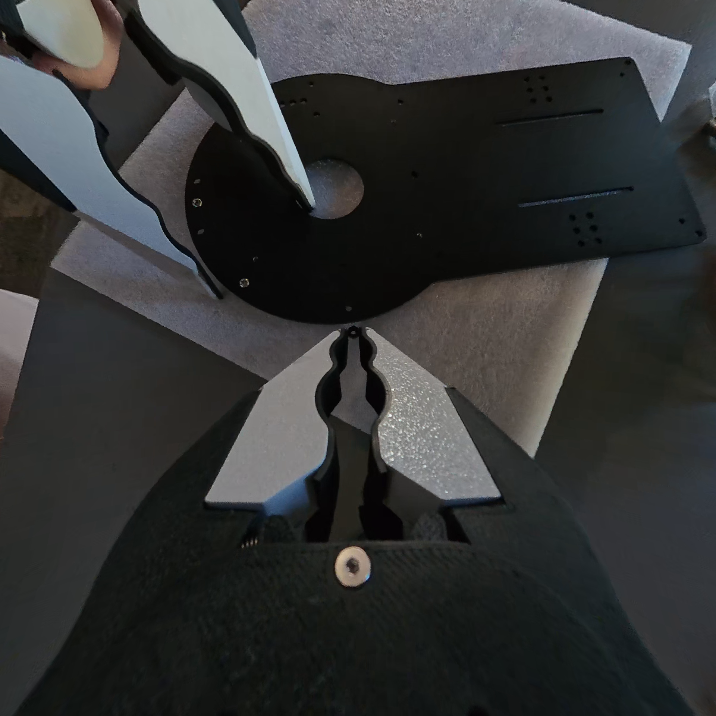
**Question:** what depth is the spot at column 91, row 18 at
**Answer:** 4.4 inches

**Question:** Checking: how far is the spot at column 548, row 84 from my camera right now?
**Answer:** 7.3 inches

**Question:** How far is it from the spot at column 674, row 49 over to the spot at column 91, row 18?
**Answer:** 12.7 inches

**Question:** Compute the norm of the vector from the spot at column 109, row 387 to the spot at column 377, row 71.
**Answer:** 9.9 inches

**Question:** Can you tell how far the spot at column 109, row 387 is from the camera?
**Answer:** 6.3 inches

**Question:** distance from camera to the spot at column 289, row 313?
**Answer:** 6.2 inches

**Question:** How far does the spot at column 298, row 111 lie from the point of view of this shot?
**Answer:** 7.1 inches

